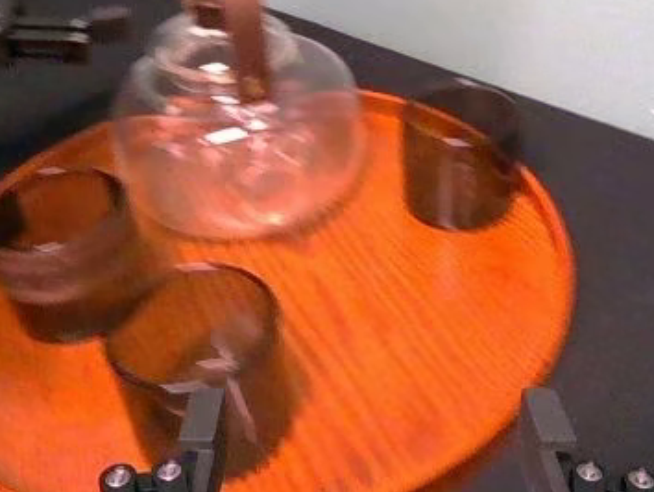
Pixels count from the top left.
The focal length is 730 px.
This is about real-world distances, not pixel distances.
So how far is pixel [499, 213] from pixel [167, 411]? Tell me briefly.
Looks like 215 mm.
Depth of pixel [534, 446] from the viewer? Tell me briefly.
Estimated at 165 mm.
Tell me whether pixel [60, 313] is closer to the camera than pixel [436, 452].
nope
